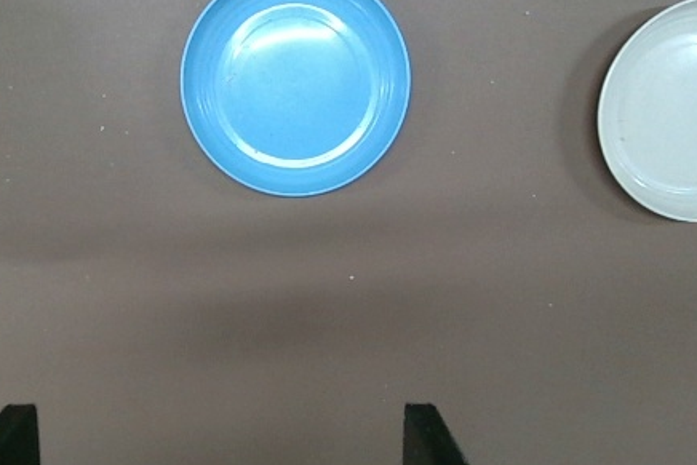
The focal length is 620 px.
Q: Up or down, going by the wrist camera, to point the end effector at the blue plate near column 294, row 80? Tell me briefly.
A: Up, in its own frame.
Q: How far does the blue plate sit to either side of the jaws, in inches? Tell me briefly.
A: Just about 1.5 inches to the right.
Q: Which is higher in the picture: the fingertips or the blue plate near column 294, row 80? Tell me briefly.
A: In the picture, the blue plate near column 294, row 80 appears higher than the fingertips.
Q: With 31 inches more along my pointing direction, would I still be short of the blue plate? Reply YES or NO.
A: NO
